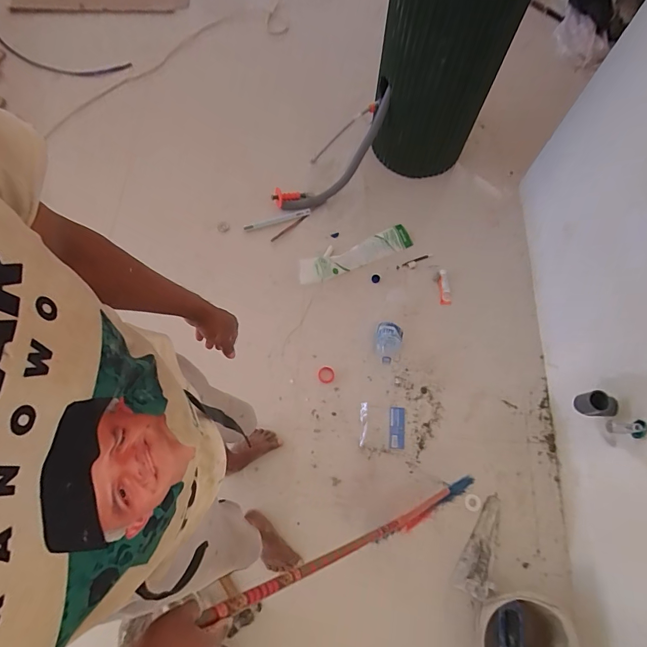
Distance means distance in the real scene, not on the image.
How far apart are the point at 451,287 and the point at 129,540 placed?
56.81 inches

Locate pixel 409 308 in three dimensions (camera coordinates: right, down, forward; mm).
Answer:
(318, -56, 1476)

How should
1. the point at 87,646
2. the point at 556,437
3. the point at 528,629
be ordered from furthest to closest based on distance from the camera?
1. the point at 556,437
2. the point at 528,629
3. the point at 87,646

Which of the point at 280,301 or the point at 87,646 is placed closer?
the point at 87,646

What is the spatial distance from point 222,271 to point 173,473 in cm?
141.6

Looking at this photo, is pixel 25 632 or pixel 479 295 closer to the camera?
pixel 25 632

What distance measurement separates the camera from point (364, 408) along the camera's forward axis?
1366 millimetres

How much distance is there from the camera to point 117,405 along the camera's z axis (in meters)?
0.289

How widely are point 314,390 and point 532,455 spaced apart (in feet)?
2.515

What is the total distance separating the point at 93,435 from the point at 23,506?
6.3cm

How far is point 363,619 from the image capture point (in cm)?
115.0

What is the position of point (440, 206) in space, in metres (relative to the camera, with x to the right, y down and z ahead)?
(0.486, -0.486, 1.678)

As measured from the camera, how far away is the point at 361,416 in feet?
4.480

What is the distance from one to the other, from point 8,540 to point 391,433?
126.1 cm

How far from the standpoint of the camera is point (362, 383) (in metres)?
1.403

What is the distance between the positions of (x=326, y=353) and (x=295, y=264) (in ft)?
1.165

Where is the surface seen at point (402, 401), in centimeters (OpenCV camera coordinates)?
(27.6, 27.5, 138.4)

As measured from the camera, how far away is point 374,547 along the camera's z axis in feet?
4.096

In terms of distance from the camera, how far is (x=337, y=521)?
4.054ft

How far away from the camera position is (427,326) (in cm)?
146.2

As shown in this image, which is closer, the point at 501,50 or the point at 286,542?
the point at 286,542

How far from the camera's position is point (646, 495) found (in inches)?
41.21

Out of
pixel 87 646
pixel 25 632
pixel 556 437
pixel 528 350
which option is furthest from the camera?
pixel 528 350
